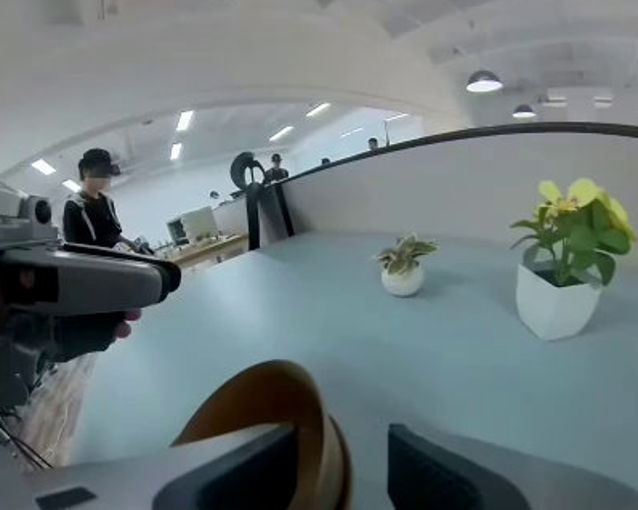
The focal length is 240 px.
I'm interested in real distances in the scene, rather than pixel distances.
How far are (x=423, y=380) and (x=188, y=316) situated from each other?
45.1cm

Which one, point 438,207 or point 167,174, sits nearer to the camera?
point 438,207

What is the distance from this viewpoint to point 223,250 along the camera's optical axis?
5.195ft

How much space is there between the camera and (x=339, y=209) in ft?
2.91

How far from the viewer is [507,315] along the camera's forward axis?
234 millimetres

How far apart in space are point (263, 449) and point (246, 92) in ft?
10.75

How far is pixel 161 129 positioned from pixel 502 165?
5.14 meters

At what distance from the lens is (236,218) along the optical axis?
5.659ft

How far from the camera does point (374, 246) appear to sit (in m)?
0.62

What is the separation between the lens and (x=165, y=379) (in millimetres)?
264

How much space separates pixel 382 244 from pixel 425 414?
19.82 inches

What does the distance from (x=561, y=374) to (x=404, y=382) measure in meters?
0.15

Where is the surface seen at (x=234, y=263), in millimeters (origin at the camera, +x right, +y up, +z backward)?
(-280, -24, -795)

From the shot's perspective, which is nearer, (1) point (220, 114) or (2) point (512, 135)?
(2) point (512, 135)

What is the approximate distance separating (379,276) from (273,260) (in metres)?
0.37

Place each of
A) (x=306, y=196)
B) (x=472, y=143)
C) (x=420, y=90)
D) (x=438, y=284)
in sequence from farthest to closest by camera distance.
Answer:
(x=420, y=90) → (x=306, y=196) → (x=472, y=143) → (x=438, y=284)

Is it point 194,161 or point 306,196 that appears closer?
point 306,196

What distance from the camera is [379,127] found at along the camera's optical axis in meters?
4.57

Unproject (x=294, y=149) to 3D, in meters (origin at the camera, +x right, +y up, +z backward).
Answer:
(-0.550, 2.276, -5.221)

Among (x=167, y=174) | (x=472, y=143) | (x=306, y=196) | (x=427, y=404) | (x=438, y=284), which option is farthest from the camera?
(x=167, y=174)

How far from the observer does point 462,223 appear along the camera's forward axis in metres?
0.54

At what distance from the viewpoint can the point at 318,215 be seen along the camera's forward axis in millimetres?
999

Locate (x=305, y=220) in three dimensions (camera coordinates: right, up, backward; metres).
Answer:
(-0.061, 0.153, -1.086)
